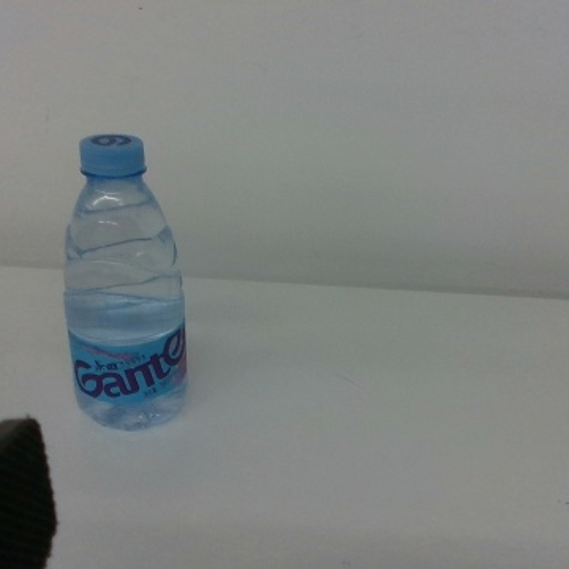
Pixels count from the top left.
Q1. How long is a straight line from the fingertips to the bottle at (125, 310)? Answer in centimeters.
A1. Around 29.4 cm, I'd say.

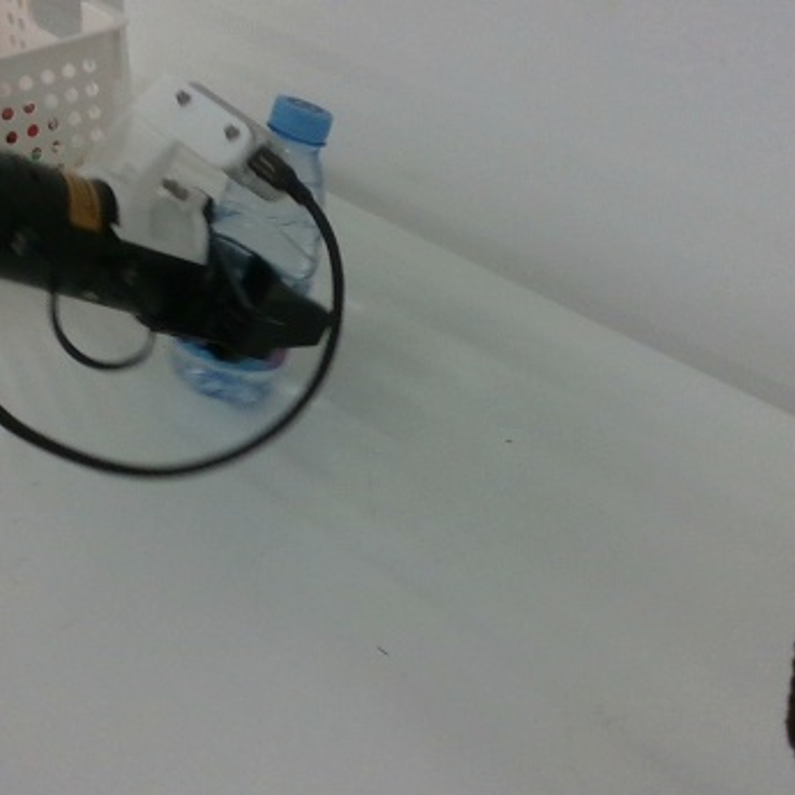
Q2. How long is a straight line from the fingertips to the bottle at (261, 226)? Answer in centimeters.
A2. Around 41.4 cm, I'd say.

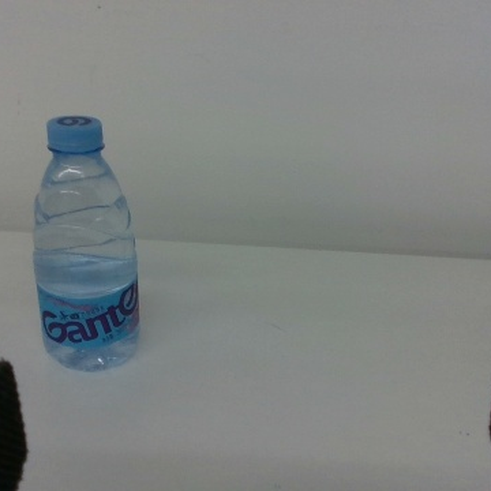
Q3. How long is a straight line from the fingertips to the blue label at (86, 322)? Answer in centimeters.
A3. Around 30.5 cm, I'd say.

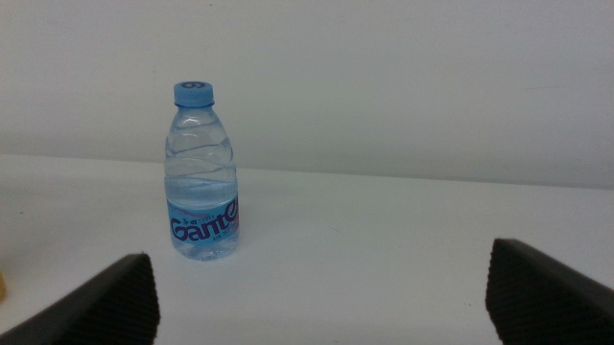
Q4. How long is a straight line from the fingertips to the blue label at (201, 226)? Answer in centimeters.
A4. Around 30.5 cm, I'd say.

